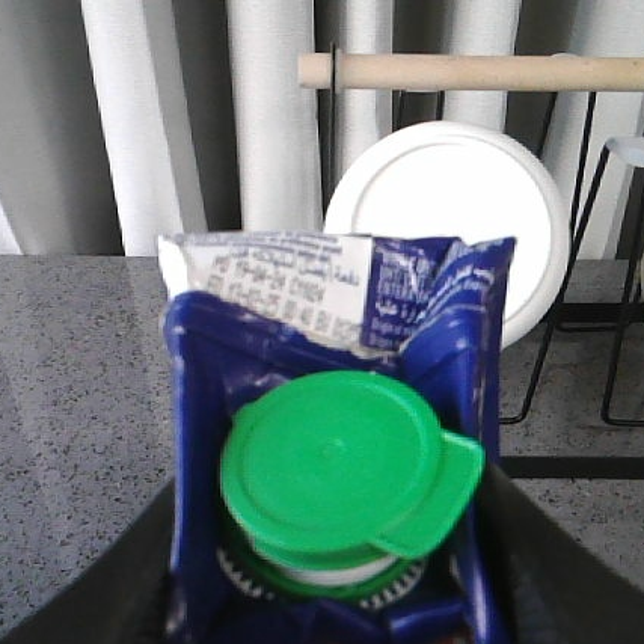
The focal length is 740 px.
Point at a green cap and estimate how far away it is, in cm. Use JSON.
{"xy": [343, 474], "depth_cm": 8.9}
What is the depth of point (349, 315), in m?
0.105
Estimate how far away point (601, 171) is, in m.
0.290
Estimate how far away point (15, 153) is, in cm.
46.5
